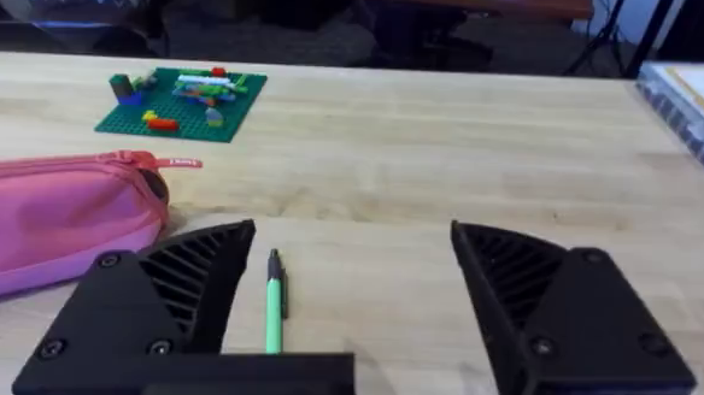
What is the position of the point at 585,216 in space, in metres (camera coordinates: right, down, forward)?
(0.216, 0.017, 0.411)

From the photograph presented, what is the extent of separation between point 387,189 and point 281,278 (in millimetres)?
146

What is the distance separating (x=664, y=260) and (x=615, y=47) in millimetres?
2337

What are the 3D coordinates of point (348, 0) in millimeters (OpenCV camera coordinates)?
(-24, -1516, 3361)

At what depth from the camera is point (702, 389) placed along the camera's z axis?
29.1 cm

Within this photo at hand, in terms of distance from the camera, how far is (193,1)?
11.143 ft

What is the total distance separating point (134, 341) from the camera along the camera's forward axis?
11.0cm

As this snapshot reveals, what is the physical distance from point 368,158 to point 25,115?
16.53 inches

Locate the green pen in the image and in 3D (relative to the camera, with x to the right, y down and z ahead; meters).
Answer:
(274, 307), at (-0.057, 0.080, 0.323)

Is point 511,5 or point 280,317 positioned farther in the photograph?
point 511,5

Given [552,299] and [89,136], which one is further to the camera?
[89,136]

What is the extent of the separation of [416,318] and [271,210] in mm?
168

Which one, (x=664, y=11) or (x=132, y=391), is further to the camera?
(x=664, y=11)

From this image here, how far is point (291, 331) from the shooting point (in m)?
0.32

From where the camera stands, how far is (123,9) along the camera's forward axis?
1.45 m

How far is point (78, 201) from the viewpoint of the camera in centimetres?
32.1

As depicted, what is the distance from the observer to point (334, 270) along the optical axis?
0.36m

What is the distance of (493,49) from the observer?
277.4 cm
